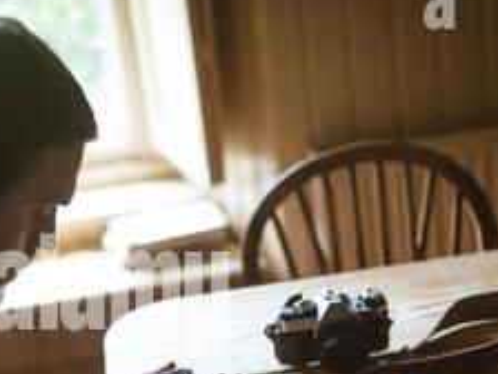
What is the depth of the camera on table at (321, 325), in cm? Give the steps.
Edges: (264, 333), (391, 328)
True size ≈ 16.7 cm
Apparent size = √((391 - 264)² + (333 - 328)²) = 127 px
Focal length ≈ 970 px
Depth = focal length × true size / apparent size = 970 × 16.7 / 127 = 127.6 cm
